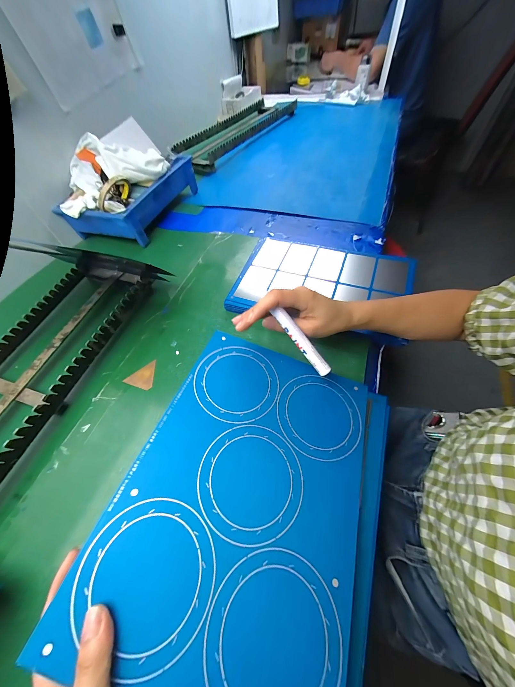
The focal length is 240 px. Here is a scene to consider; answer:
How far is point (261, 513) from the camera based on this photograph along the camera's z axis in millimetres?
220

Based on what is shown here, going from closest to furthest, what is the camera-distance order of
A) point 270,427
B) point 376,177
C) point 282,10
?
1. point 270,427
2. point 376,177
3. point 282,10

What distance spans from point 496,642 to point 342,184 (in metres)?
0.81

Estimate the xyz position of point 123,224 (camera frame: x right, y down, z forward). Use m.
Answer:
(-0.288, -0.256, 0.523)

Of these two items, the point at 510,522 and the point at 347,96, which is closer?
the point at 510,522

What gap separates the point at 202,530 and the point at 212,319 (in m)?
0.31

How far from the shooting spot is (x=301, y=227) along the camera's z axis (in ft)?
1.85

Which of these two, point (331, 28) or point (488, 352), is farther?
point (331, 28)

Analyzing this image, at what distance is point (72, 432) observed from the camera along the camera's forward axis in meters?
0.34

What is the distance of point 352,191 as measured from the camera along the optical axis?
644 mm

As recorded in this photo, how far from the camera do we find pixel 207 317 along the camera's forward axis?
1.433 feet

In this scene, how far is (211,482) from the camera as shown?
229 millimetres

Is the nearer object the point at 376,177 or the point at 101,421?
the point at 101,421

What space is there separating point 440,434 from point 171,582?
38.8 cm

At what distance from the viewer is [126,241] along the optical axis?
23.31 inches

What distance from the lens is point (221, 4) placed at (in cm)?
85.1

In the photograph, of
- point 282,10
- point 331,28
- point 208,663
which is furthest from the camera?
point 331,28

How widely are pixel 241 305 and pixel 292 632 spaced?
1.222 feet

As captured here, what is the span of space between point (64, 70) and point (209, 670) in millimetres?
949

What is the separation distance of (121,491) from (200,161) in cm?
87.6

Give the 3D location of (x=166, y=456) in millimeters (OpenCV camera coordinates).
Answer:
(-88, 109, 235)

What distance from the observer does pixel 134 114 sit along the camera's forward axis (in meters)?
1.08

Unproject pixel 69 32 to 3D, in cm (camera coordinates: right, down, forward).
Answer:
(-39.1, -64.7, 50.6)
